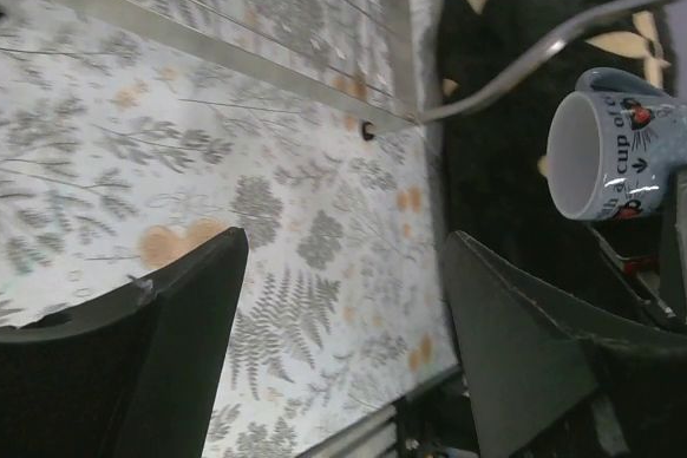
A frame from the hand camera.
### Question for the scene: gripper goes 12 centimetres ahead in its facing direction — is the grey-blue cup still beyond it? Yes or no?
No

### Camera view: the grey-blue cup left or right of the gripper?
Right

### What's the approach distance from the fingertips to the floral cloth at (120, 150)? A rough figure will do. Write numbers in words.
Twelve centimetres

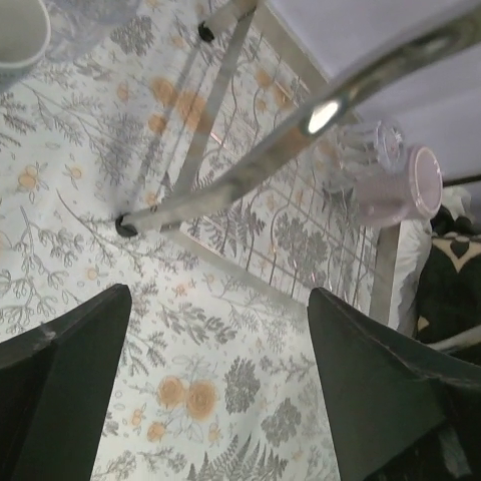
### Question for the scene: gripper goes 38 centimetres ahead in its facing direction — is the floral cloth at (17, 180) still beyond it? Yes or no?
No

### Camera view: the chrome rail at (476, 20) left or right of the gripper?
Right

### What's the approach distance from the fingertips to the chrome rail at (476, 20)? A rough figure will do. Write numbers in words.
Ten centimetres

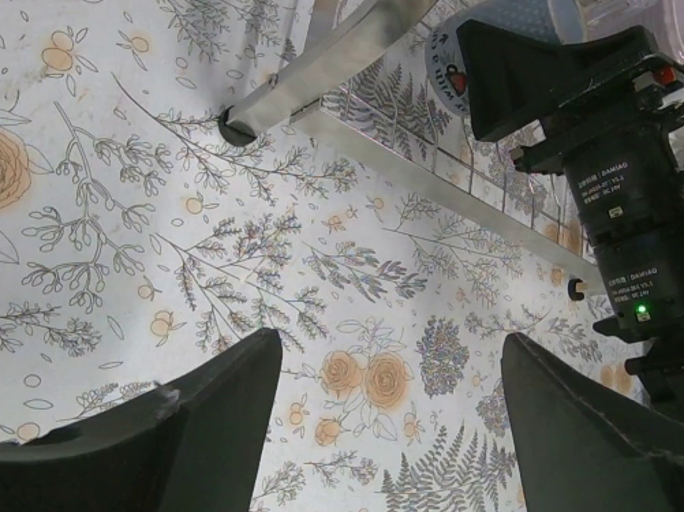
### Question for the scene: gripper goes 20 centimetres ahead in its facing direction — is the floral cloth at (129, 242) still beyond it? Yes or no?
No

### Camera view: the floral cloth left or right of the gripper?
Left

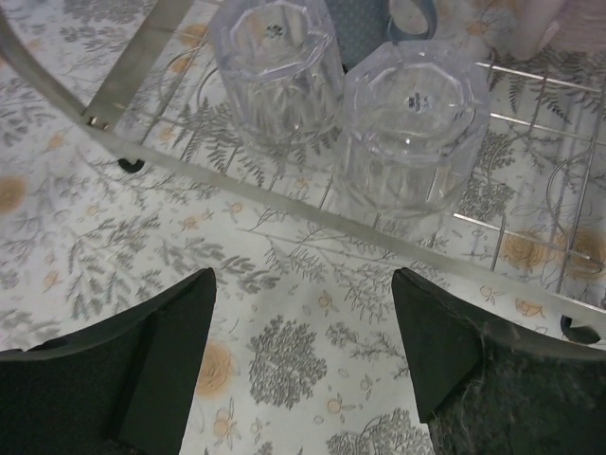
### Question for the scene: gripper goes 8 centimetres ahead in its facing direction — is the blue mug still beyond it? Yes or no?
Yes

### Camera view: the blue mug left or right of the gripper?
Right

